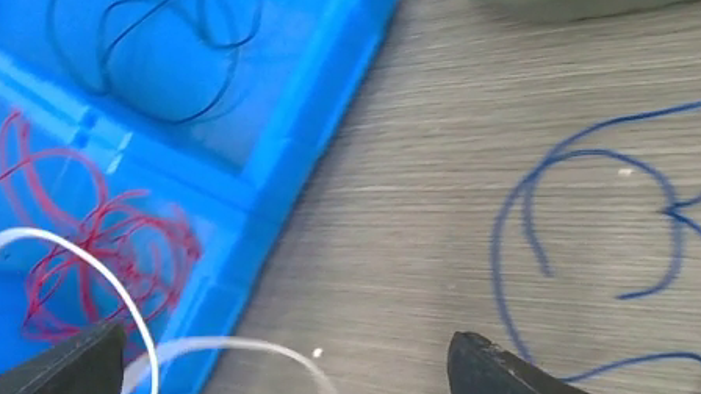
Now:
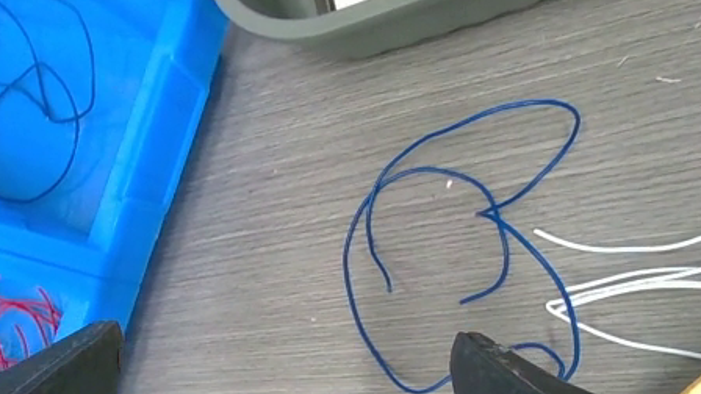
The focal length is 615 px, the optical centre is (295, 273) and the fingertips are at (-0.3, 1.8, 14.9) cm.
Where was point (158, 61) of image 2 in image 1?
[338, 1]
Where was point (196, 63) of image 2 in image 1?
[375, 7]
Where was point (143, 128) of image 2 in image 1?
[313, 69]
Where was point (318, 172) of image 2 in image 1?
[481, 138]
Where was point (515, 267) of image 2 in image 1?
[685, 271]
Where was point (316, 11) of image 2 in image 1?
out of view
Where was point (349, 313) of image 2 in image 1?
[491, 287]
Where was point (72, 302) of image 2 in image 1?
[220, 232]
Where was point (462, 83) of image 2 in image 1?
[664, 65]
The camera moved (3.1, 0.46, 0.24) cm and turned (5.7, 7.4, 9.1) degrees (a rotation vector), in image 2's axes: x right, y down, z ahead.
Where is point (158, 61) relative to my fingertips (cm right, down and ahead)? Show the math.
Same point in image 1: (338, 1)
Lens distortion: small
With the camera's turn undone = (338, 1) rotated by (-5.7, -7.4, -9.1) degrees = (221, 73)
Shift in x = 221 - 158 = 63 px
Pixels from centre = 221 - 295 = -74 px
Depth = (focal length × move right - pixels from centre × move ahead) / shift = (615 × 3.1 - (-74) × 0.24) / 63 = (1906.5 - (-17.76)) / 63 = 1924.26 / 63 = 30.5 cm
Right of the camera = (x - centre x) × depth / focal length = (158 - 295) × 30.5 / 615 = -6.8 cm
Down from the camera = (y - centre y) × depth / focal length = (61 - 273) × 30.5 / 615 = -10.5 cm
From the fingertips = (right, down, depth) - fingertips = (-6.8, -10.5, 30.5) - (-0.3, 1.8, 14.9) = (-6.5, -12.3, 15.6) cm
Would closing now pinch that exact spot? no
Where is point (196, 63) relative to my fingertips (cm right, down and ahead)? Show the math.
Same point in image 1: (375, 7)
Lens distortion: small
With the camera's turn undone = (375, 7) rotated by (-5.7, -7.4, -9.1) degrees = (257, 75)
Shift in x = 257 - 196 = 61 px
Pixels from centre = 257 - 295 = -38 px
Depth = (focal length × move right - pixels from centre × move ahead) / shift = (615 × 3.1 - (-38) × 0.24) / 61 = (1906.5 - (-9.12)) / 61 = 1915.62 / 61 = 31.4 cm
Right of the camera = (x - centre x) × depth / focal length = (196 - 295) × 31.4 / 615 = -5.1 cm
Down from the camera = (y - centre y) × depth / focal length = (63 - 273) × 31.4 / 615 = -10.7 cm
From the fingertips = (right, down, depth) - fingertips = (-5.1, -10.7, 31.4) - (-0.3, 1.8, 14.9) = (-4.8, -12.5, 16.5) cm
Would closing now pinch that exact spot? no
